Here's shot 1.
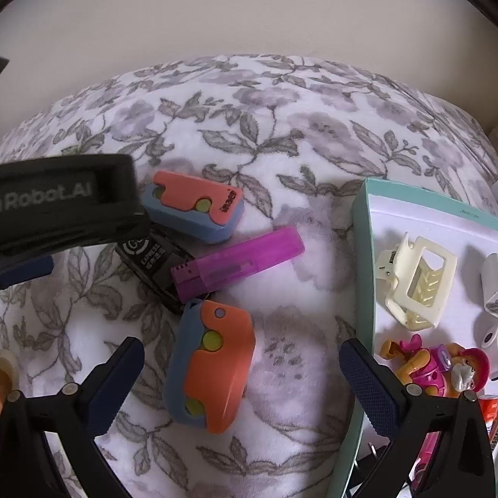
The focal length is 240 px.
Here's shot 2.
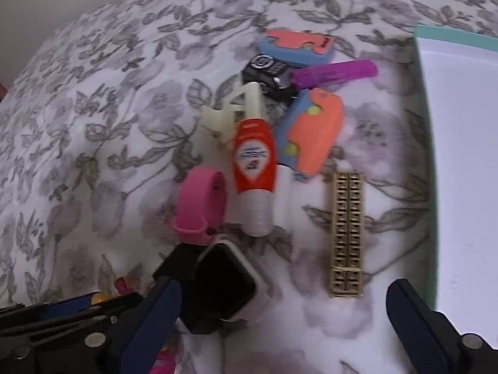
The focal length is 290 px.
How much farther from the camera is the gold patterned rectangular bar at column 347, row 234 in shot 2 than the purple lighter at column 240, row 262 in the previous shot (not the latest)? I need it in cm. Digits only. 4.6
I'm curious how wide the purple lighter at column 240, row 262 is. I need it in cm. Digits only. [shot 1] 2.0
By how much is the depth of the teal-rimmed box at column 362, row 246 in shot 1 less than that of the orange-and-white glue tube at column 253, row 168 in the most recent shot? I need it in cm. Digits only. 4.2
